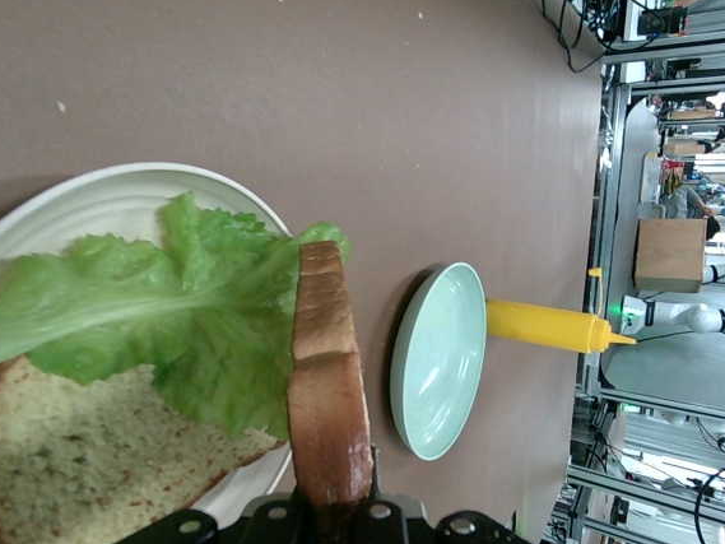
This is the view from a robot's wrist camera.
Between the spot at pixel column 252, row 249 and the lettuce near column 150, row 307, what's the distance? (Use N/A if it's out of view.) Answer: 5.2 centimeters
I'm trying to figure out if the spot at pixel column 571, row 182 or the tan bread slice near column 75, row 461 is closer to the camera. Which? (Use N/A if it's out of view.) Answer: the tan bread slice near column 75, row 461
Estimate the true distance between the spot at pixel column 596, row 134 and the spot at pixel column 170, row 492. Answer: 139.5 centimeters
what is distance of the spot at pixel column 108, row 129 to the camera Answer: 21.8 centimeters
